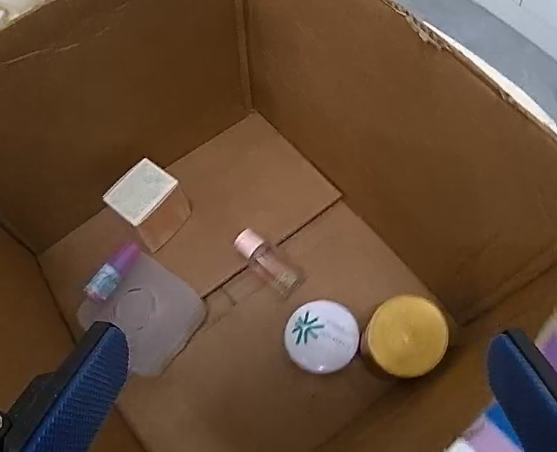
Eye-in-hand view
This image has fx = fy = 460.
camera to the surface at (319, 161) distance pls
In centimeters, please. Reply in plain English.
Seen from the camera, the surface at (319, 161) lies at a depth of 39.7 cm.
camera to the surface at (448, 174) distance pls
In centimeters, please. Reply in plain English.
Seen from the camera, the surface at (448, 174) lies at a depth of 25.9 cm.
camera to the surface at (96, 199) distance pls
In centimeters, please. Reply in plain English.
Seen from the camera, the surface at (96, 199) lies at a depth of 39.3 cm.
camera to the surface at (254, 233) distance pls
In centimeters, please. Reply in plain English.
Seen from the camera, the surface at (254, 233) lies at a depth of 39.0 cm.
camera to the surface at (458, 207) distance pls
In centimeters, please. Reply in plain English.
Seen from the camera, the surface at (458, 207) lies at a depth of 26.8 cm.
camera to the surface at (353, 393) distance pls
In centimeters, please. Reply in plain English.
Seen from the camera, the surface at (353, 393) lies at a depth of 33.2 cm.
